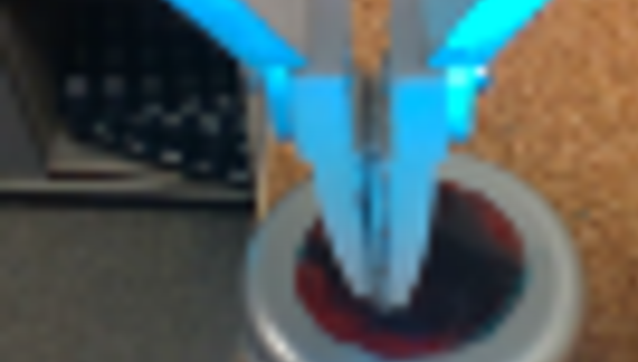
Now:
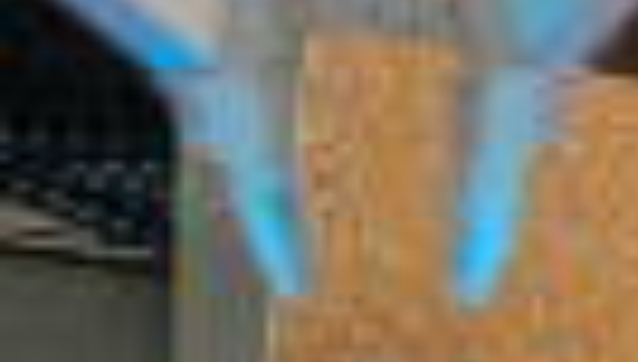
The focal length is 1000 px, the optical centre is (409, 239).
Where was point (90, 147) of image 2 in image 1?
[165, 89]
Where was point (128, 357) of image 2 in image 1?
[221, 296]
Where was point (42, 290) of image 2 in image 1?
[132, 236]
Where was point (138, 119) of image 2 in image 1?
[207, 55]
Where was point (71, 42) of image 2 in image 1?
out of view
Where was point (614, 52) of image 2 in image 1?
out of view
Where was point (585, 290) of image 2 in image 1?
out of view
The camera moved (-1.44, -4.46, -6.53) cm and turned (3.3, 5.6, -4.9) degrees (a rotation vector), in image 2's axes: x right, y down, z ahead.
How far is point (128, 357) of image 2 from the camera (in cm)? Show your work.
Match in image 1: (221, 296)
Lens distortion: small
Without the rotation = (221, 296) rotated by (-3.3, -5.6, 4.9) degrees = (110, 335)
Shift in y = 335 - 357 = -22 px
Pixels from centre = 335 - 239 = 96 px
Depth = (focal length * move down - pixels from centre * move ahead) / shift = (1000 * (-4.46) - 96 * (-6.53)) / (-22) = (-4460 - (-626.88)) / (-22) = -3833.12 / (-22) = 174.2 cm
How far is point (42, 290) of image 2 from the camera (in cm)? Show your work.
Match in image 1: (132, 236)
Lens distortion: small
Without the rotation = (132, 236) rotated by (-3.3, -5.6, 4.9) degrees = (22, 266)
Shift in y = 266 - 290 = -24 px
Pixels from centre = 266 - 239 = 27 px
Depth = (focal length * move down - pixels from centre * move ahead) / shift = (1000 * (-4.46) - 27 * (-6.53)) / (-24) = (-4460 - (-176.31)) / (-24) = -4283.69 / (-24) = 178.5 cm
